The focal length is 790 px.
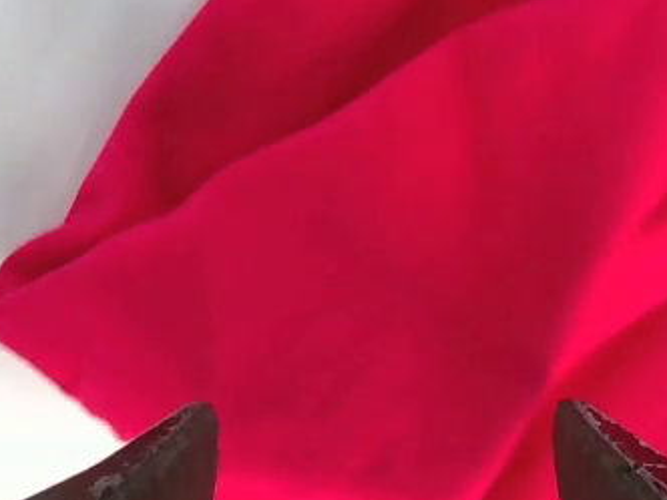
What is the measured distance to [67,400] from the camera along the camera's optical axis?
18.9 centimetres

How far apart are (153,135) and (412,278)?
0.205 ft

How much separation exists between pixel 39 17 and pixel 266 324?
7.7 cm

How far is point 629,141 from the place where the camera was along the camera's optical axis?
0.502 feet

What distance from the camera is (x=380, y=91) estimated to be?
16.4cm

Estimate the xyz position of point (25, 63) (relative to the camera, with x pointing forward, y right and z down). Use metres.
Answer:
(0.169, -0.063, -0.038)

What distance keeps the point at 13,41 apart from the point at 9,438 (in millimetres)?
90

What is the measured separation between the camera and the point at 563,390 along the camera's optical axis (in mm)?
174

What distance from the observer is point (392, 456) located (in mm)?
172

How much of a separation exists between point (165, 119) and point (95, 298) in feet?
0.13

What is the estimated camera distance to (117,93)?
0.17m

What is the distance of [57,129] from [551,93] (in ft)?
0.34

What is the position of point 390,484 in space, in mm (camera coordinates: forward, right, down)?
(172, 13, 53)

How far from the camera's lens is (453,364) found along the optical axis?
169 mm

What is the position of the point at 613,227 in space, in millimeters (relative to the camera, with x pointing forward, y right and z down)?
(156, 57, -4)

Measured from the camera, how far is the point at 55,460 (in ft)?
0.63

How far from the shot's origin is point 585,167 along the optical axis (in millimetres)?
156

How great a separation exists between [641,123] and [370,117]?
0.177ft
